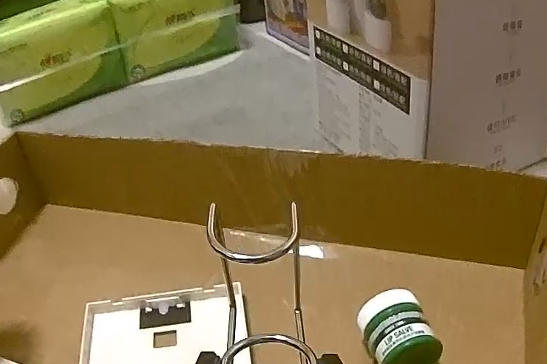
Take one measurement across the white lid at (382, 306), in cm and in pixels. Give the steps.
Actual size ≈ 2.8 cm
Opposite edges: (357, 319), (412, 293)
Size in the image = √((412 - 357)² + (319 - 293)²) = 61 px
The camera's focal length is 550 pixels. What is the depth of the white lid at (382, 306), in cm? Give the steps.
Distance = focal length · actual size / size in the image = 550 · 2.8 / 61 = 25.2 cm
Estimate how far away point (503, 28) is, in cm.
28.7
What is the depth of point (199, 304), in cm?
29.5
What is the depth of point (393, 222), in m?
0.301
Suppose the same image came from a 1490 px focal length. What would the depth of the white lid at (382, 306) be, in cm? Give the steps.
Distance = focal length · actual size / size in the image = 1490 · 2.8 / 61 = 68.4 cm
